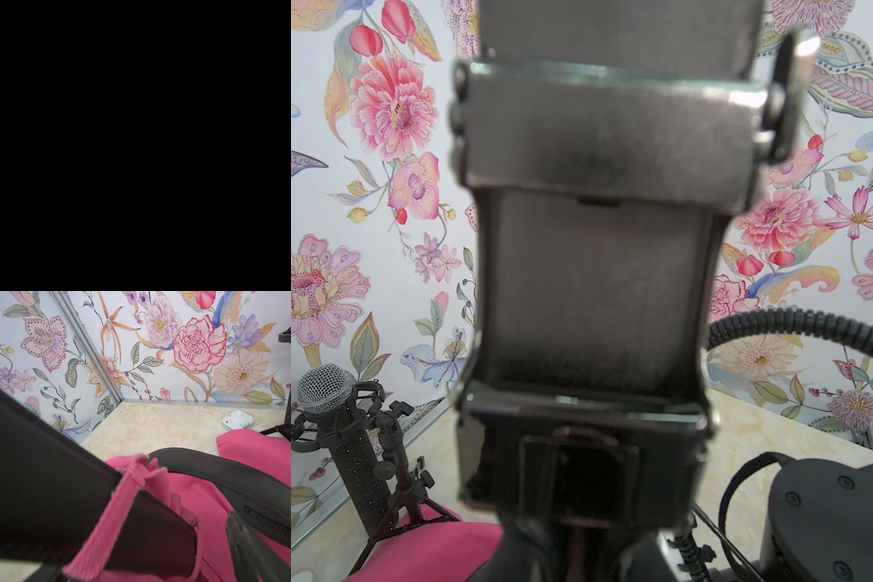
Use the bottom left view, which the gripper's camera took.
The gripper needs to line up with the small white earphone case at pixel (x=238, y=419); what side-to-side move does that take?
0.172 meters right.
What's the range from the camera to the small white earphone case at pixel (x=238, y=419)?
I'd say 0.385 meters.
